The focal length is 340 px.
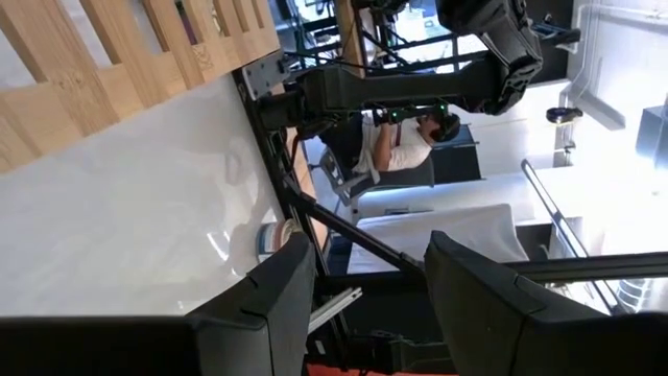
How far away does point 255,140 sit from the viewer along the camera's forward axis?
1.747 feet

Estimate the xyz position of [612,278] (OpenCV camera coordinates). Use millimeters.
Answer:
(466, 148, 566)

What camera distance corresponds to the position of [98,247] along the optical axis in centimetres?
26.5

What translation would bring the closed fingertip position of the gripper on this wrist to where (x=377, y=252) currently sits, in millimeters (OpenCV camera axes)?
(62, 91, 500)

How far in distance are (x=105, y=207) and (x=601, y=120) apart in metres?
3.855

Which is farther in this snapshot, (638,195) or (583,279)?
(638,195)

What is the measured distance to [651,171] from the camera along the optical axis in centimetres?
234.7

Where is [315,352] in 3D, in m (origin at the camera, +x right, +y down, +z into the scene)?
(-0.048, 0.363, 0.758)

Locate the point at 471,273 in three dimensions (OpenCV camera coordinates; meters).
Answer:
(0.030, 0.018, 0.075)

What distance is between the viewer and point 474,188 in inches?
152.98

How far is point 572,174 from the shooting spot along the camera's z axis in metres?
3.522

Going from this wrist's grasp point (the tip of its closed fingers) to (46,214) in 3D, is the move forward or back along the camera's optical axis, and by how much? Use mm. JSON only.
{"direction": "forward", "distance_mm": 122}

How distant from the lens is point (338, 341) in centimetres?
76.2

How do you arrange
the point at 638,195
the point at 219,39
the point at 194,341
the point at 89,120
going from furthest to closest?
1. the point at 638,195
2. the point at 219,39
3. the point at 89,120
4. the point at 194,341

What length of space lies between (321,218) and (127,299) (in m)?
0.343

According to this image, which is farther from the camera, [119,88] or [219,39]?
[219,39]

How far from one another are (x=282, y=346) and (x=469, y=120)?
427.2 cm

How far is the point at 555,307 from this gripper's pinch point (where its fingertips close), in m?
0.058

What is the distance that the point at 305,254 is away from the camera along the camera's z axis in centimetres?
8.7

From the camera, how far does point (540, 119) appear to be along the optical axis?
380.8 centimetres

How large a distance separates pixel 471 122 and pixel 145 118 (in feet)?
13.454

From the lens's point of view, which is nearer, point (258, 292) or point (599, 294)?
point (258, 292)

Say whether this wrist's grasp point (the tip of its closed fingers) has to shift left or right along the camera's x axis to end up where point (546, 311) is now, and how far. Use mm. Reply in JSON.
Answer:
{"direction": "right", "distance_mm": 26}

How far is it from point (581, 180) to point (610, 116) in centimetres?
70.3

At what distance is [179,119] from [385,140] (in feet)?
5.541

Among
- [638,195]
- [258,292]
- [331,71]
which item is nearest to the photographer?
[258,292]

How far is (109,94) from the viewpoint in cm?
10.0
